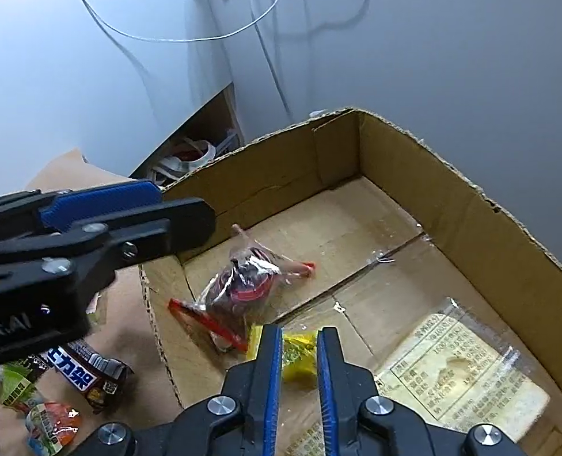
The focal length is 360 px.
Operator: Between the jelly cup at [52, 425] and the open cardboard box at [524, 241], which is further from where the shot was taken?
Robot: Probably the jelly cup.
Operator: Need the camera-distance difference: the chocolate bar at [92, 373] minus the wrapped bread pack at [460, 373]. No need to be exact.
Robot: 64 millimeters more distance.
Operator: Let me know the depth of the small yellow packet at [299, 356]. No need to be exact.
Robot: Roughly 169 millimeters.
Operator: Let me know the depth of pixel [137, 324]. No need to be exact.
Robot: Maybe 230 millimeters.
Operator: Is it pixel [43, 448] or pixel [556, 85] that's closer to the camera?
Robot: Pretty sure it's pixel [43, 448].
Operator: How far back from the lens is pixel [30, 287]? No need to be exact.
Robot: Depth: 63 millimeters.
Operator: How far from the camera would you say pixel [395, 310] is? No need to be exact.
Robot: About 198 millimeters from the camera.
